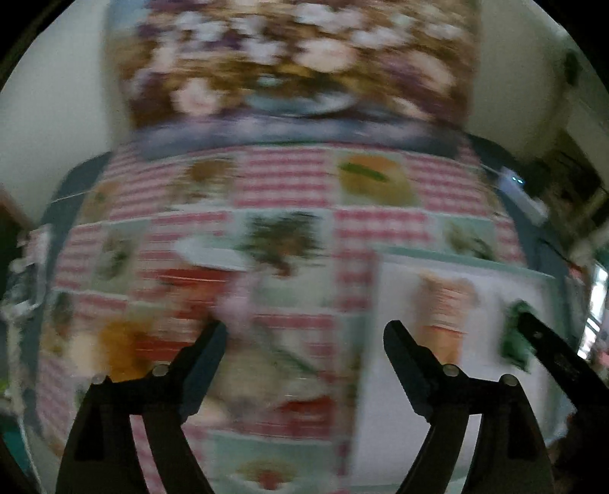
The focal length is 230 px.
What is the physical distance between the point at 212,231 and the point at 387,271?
0.201 meters

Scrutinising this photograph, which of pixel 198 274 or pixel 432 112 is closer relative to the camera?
pixel 198 274

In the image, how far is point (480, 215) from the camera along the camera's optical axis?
261 millimetres

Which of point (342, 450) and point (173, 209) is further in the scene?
point (173, 209)

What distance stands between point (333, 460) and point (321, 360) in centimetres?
9.9

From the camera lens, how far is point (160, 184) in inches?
12.10

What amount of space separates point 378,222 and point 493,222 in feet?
0.641

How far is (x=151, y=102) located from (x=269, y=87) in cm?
20.7

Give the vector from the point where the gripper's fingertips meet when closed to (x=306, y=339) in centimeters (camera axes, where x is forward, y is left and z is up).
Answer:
(7.3, -0.4, -3.7)

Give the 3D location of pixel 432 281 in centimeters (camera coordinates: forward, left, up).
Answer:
(18.8, -11.7, -1.8)

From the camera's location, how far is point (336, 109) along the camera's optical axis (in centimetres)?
28.7

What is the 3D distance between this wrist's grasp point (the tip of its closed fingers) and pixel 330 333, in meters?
0.085

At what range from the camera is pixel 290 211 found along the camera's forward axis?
268mm

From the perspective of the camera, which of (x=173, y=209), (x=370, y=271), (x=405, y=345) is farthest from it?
(x=173, y=209)

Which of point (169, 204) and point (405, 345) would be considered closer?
point (405, 345)

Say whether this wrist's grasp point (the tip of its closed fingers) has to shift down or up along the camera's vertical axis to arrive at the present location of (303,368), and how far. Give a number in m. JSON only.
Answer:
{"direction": "down", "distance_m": 0.060}

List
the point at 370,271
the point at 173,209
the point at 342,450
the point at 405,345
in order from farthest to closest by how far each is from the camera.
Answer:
the point at 173,209 > the point at 370,271 > the point at 342,450 > the point at 405,345

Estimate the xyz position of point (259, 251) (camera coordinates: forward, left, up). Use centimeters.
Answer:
(24.6, 4.7, 1.0)

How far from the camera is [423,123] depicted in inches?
11.16

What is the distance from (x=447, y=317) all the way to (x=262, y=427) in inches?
7.36

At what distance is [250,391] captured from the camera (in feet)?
0.523

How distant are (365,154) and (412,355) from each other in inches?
12.36

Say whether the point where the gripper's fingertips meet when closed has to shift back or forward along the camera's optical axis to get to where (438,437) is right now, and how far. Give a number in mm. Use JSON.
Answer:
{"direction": "back", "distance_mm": 88}

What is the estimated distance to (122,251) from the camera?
25.5 centimetres

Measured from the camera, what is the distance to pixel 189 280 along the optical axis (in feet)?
0.586

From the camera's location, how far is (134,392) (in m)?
0.054

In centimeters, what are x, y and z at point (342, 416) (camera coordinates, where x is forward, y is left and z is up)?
(16.9, -3.5, -13.6)
